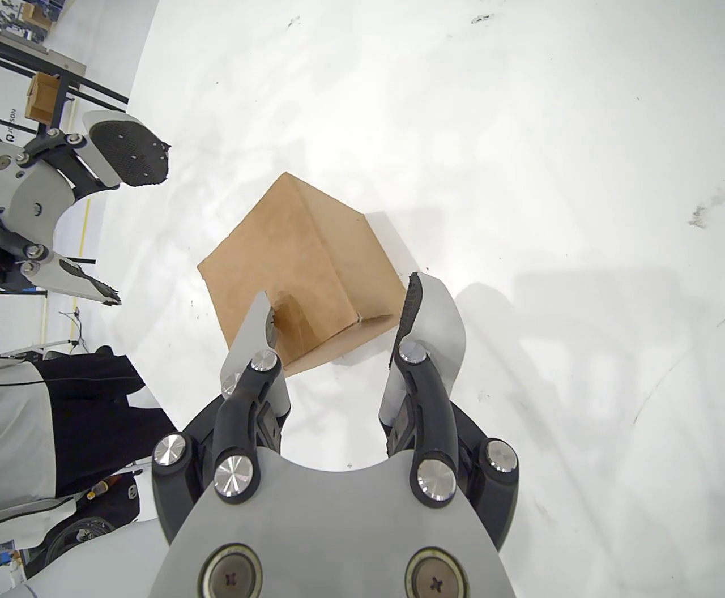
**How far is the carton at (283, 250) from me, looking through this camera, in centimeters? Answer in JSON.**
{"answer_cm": 12.1}

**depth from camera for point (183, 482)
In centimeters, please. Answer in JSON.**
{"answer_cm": 6.1}

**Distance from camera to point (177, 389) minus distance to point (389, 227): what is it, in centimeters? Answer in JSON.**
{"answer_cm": 14.2}

